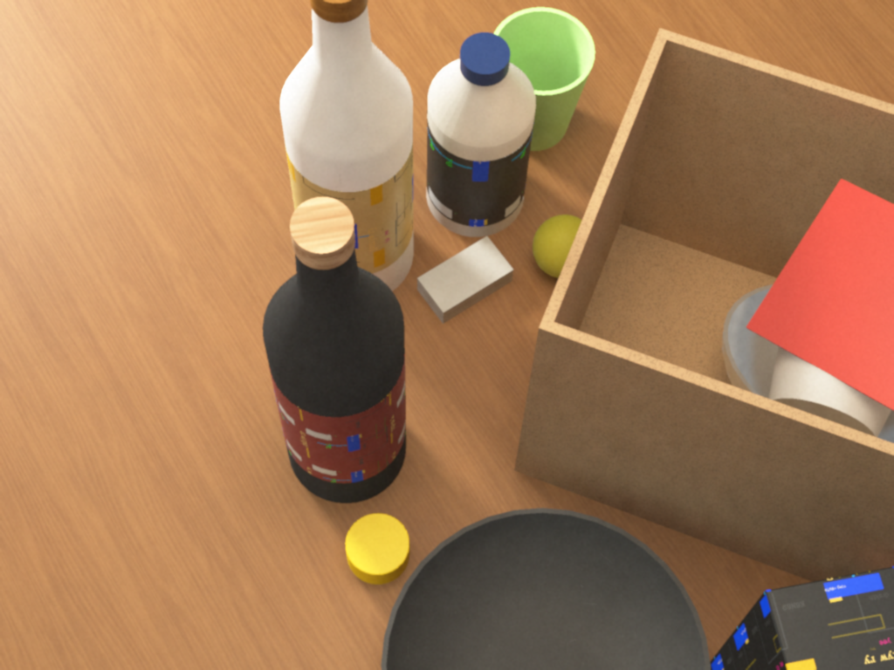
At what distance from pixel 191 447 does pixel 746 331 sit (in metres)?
0.36

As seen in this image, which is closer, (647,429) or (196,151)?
(647,429)

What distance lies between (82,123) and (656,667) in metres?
0.54

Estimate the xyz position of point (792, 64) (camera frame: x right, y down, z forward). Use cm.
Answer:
(25.0, -19.7, 113.7)

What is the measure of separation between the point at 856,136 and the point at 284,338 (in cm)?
34.6

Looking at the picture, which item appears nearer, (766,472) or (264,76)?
(766,472)

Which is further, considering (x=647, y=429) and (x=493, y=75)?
(x=493, y=75)

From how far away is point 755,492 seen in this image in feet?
2.91

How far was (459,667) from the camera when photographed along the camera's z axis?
947 millimetres

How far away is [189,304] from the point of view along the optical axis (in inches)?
41.30

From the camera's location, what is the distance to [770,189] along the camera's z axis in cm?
97.2

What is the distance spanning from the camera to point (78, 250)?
3.492ft

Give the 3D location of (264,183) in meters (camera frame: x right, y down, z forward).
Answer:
(-0.127, -0.105, 1.088)

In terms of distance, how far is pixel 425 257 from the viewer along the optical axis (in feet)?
3.50

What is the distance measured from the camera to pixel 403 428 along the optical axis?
95.4 centimetres

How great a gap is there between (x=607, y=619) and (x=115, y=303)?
1.264ft

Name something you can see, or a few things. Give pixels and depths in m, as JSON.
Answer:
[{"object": "cylinder", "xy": [377, 549], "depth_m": 0.958}]

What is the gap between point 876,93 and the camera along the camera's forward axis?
112.8 centimetres
